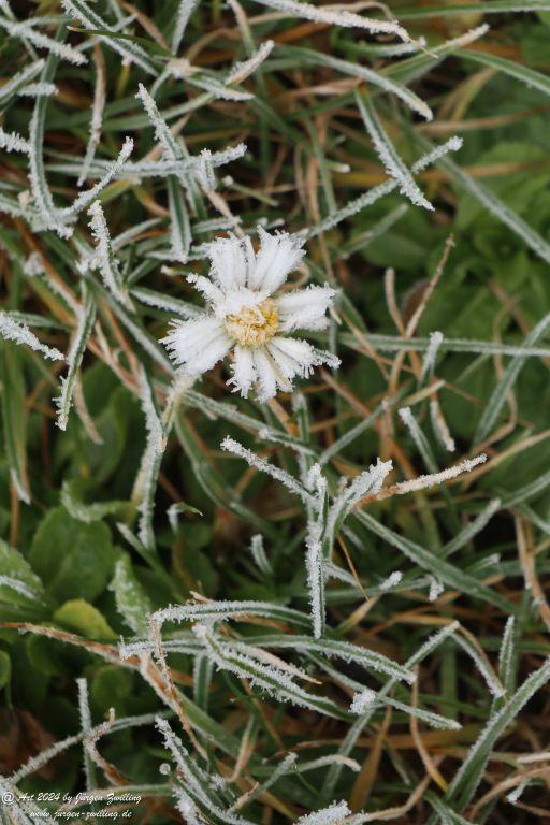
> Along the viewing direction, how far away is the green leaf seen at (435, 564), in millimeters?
198 mm
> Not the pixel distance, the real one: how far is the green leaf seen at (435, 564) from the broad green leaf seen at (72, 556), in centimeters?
5.3 cm
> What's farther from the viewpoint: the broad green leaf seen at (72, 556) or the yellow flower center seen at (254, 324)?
The broad green leaf
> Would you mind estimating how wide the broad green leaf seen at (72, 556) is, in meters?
0.012 m
